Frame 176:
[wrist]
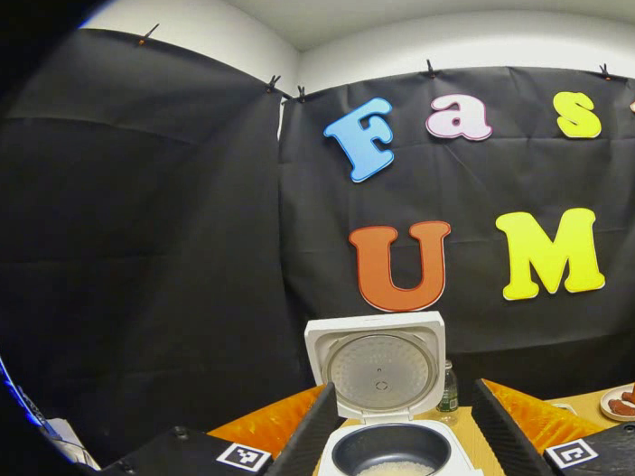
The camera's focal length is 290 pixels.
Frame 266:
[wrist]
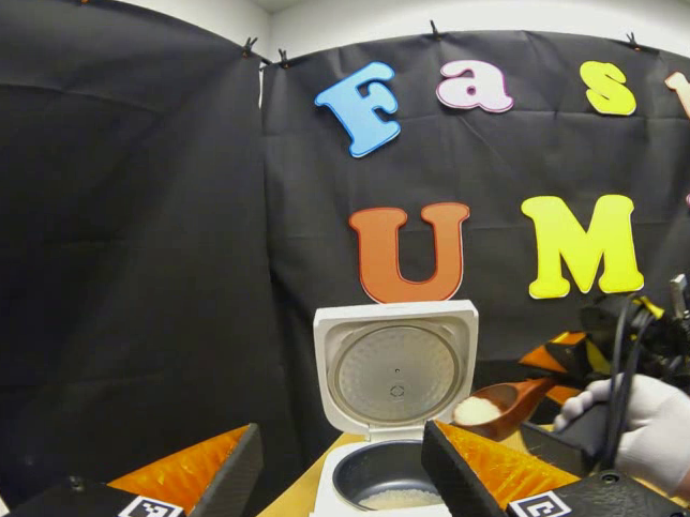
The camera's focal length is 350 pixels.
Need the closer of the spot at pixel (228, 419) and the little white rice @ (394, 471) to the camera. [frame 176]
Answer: The little white rice @ (394, 471).
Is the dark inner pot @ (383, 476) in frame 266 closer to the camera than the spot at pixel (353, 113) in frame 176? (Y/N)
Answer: Y.
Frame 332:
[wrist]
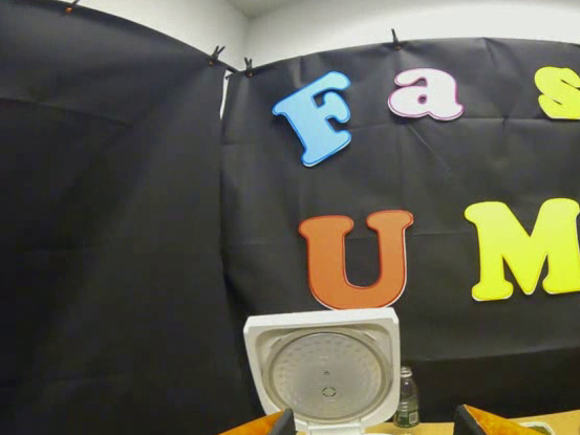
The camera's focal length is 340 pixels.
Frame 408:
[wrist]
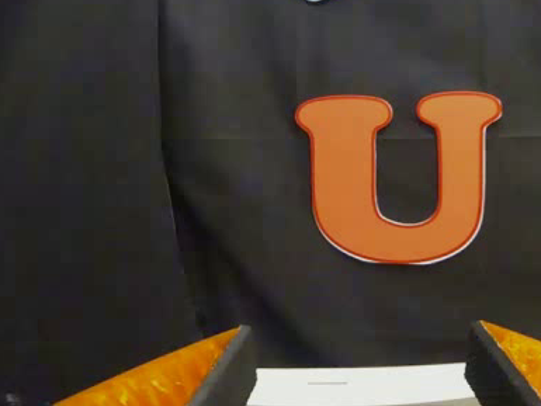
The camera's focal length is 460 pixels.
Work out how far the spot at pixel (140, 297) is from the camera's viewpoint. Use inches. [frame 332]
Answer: Approximately 29.7 inches.
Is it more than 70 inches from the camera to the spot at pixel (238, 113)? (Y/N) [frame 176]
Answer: N.
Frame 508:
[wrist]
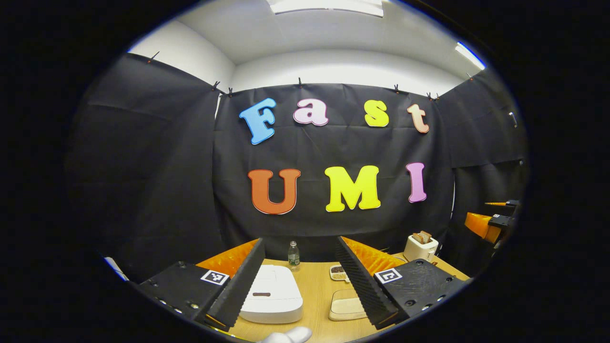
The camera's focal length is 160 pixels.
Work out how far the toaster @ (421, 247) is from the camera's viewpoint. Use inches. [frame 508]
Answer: Approximately 18.6 inches.
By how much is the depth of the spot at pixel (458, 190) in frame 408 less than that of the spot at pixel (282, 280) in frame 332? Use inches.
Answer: 12.9 inches.
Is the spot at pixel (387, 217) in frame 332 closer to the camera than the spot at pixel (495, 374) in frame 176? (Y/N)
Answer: N.
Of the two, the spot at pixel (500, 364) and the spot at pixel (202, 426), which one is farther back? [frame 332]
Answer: The spot at pixel (202, 426).
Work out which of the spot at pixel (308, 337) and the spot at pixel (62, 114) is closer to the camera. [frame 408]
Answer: The spot at pixel (62, 114).
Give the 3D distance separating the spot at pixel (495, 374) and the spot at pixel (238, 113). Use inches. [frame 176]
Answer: Approximately 48.9 inches.
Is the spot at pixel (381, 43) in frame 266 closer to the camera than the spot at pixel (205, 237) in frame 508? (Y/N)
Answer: N.
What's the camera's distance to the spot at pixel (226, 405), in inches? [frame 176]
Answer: Approximately 26.7 inches.
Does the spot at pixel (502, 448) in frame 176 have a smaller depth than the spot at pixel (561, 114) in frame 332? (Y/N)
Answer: Y.
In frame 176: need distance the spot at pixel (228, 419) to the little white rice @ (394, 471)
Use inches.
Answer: Approximately 20.8 inches.
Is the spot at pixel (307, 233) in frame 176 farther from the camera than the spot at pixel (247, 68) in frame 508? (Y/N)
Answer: N.
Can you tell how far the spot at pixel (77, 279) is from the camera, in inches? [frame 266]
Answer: Approximately 20.5 inches.
